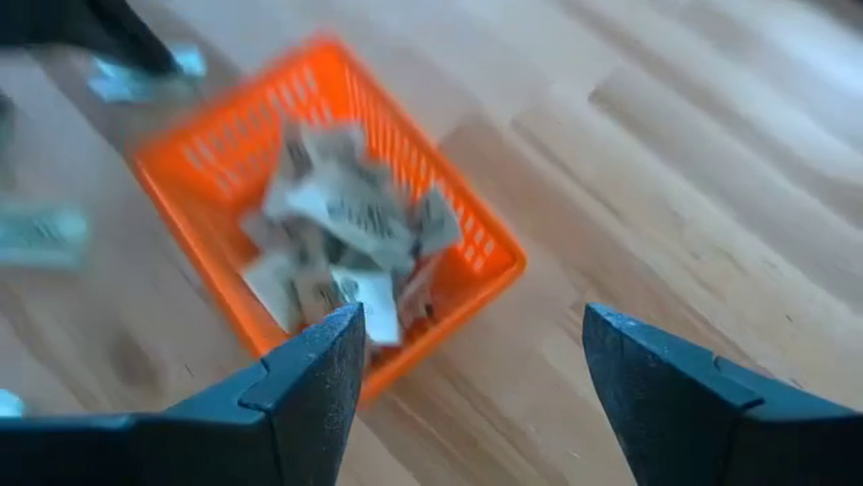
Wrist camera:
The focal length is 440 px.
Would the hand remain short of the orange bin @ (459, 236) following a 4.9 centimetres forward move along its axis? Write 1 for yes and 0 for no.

1

